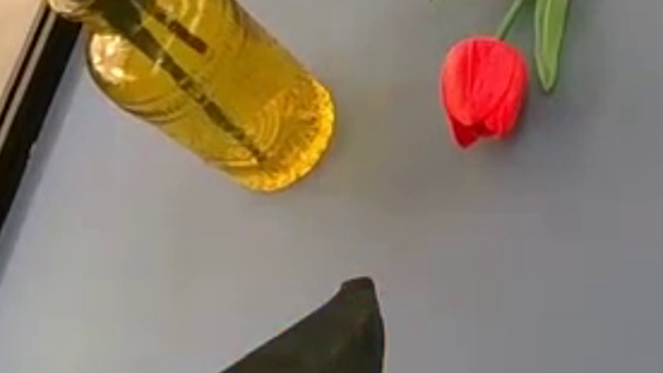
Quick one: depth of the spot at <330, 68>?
392 mm
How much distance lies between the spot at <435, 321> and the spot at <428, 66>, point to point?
122 mm
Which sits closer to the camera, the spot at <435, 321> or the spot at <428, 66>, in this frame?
the spot at <435, 321>
